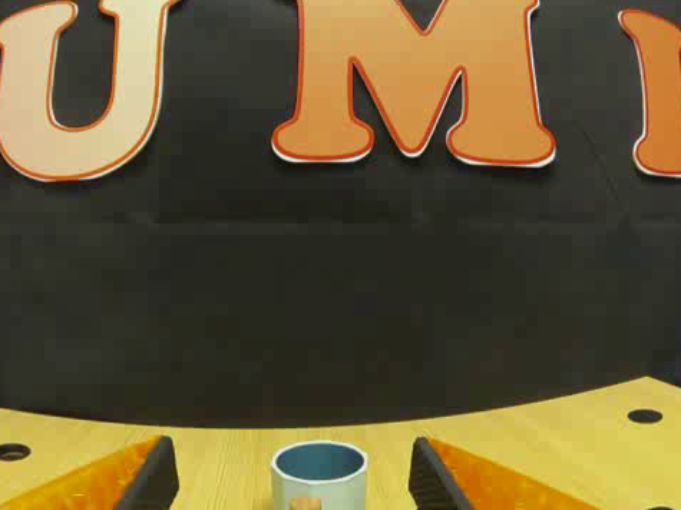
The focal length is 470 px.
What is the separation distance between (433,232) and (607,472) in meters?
0.39

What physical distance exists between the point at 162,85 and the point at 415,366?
1.770 feet

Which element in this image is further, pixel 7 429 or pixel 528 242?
pixel 528 242

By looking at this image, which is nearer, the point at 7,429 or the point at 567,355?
the point at 7,429

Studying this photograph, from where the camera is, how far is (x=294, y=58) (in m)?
0.53

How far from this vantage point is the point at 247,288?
1.873ft

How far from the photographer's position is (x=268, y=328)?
0.58 metres

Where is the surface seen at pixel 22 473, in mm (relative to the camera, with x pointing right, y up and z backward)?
(-322, -267, -342)

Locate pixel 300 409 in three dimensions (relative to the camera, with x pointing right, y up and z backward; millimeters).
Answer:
(-51, -241, -596)

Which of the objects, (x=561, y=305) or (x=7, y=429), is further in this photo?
(x=561, y=305)

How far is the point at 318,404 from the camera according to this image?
0.60m

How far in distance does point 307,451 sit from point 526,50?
0.62 m

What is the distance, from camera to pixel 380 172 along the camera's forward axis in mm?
560

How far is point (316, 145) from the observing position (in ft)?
1.76

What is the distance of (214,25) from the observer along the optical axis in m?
0.51

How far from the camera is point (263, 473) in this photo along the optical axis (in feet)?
1.38

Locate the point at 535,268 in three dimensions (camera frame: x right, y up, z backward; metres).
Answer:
(0.279, -0.023, -0.613)

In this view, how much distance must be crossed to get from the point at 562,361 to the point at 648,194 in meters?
0.31

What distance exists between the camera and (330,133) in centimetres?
53.5

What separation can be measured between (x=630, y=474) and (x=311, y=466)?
0.31 meters

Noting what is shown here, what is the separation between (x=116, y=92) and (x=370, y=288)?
1.454ft
